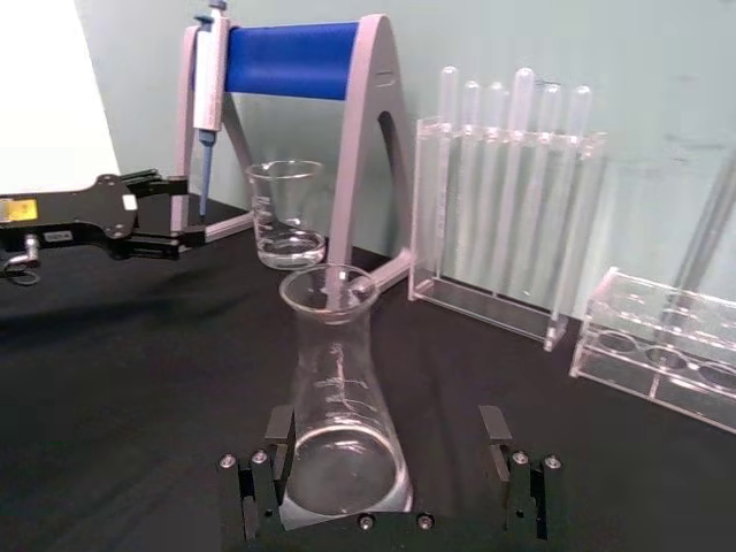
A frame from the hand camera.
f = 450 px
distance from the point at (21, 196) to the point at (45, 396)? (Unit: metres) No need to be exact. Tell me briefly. Roughly 0.16 m in a straight line.
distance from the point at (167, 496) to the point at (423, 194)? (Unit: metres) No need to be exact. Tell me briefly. Roughly 0.33 m in a straight line.
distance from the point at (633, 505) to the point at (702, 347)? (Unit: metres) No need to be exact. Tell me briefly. Roughly 0.17 m in a straight line.
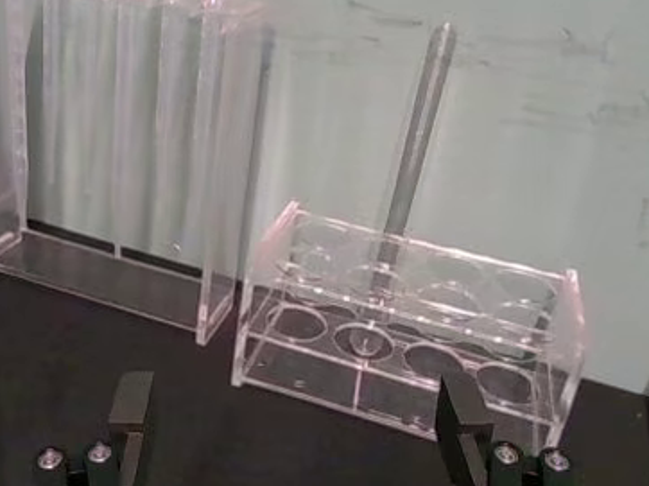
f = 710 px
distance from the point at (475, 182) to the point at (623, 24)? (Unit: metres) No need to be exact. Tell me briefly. Roughly 0.11 m in a straight line.
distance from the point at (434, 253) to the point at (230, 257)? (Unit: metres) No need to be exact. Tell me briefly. Roughly 0.12 m in a straight line.
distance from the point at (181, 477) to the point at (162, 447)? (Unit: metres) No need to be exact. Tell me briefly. Roughly 0.02 m in a straight line.
